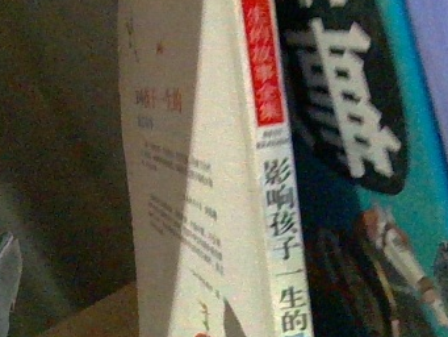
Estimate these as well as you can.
Input: Give the straight-line distance between the teal book seen at column 418, row 86 and the tool tip. Use metres. Digits only.
Output: 0.048
Input: How far forward, along the gripper's axis, is the paperback seen at column 209, row 217 from the tips of the jaws, in metres? Digits only.
Output: 0.042
Input: For this frame, decide whether the end effector is aligned with the paperback seen at column 209, row 217 to within 0.009 m.
Output: no
